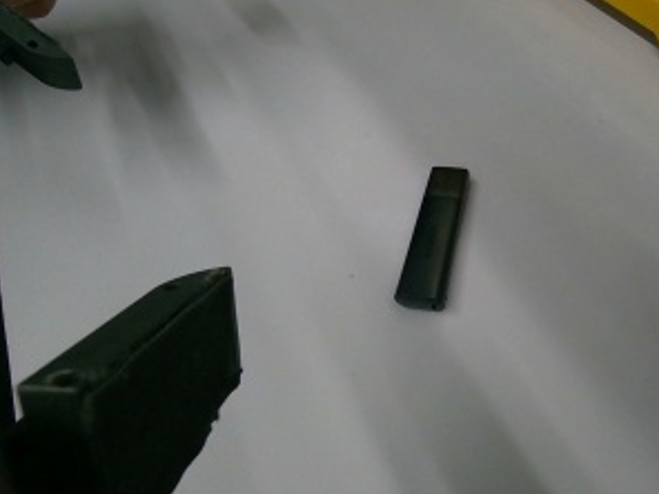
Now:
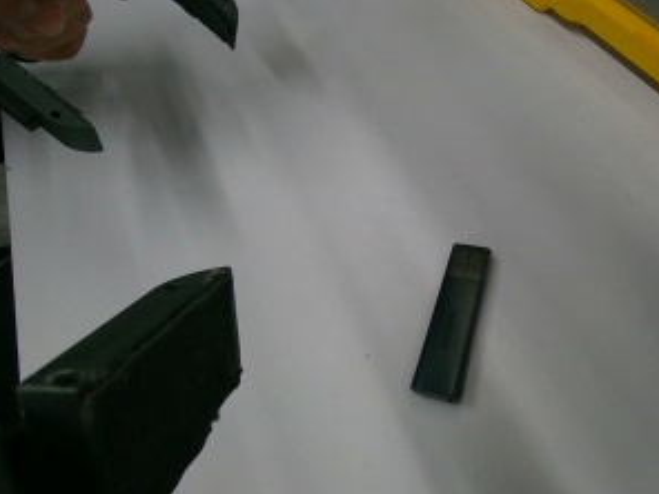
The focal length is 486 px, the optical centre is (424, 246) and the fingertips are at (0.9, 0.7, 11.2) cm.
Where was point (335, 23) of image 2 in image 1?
out of view
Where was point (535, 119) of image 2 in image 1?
[508, 55]
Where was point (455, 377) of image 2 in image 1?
[437, 283]
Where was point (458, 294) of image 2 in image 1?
[438, 210]
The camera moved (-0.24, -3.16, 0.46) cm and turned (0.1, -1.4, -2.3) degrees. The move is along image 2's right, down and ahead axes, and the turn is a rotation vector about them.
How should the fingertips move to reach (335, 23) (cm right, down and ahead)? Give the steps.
In image 1: out of view, so can't triangulate
Depth by eye ≈ 30.6 cm
Right of the camera ≈ -5.7 cm
Down from the camera ≈ -14.2 cm
Offset = (right, down, depth) - fingertips = (-5.7, -14.2, 30.6) - (0.9, 0.7, 11.2) = (-6.6, -14.9, 19.4) cm
Between the fingers? no
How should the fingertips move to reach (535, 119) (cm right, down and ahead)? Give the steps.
In image 1: (508, 55)
Lens distortion: small
With the camera's turn undone = (508, 55) rotated by (-0.1, 1.4, 2.3) degrees = (528, 59)
Disparity in y = 59 - 119 = -60 px
Pixels from centre = 59 - 246 = -187 px
Depth = (focal length · move down - pixels from centre · move ahead) / disparity = (486 · (-3.16) - (-187) · 0.46) / (-60) = (-1535.76 - (-86.02)) / (-60) = -1449.74 / (-60) = 24.2 cm
Right of the camera = (x - centre x) · depth / focal length = (535 - 424) · 24.2 / 486 = 5.5 cm
Down from the camera = (y - centre y) · depth / focal length = (119 - 246) · 24.2 / 486 = -6.3 cm
Offset = (right, down, depth) - fingertips = (5.5, -6.3, 24.2) - (0.9, 0.7, 11.2) = (4.6, -7.0, 13.0) cm
Between the fingers? no
